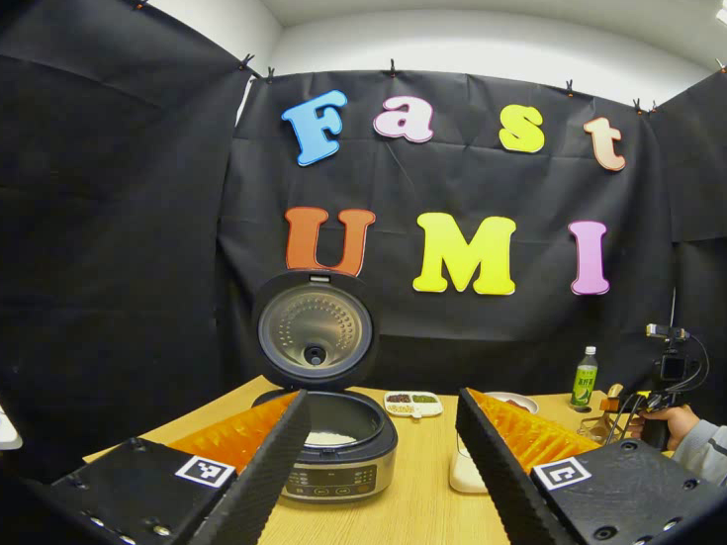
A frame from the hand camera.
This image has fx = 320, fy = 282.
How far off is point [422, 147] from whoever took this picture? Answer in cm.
103.7 centimetres, roughly.
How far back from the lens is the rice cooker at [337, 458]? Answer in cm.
It's 33.2 centimetres away.
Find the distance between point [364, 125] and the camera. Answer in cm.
I'd say 106.6 centimetres.
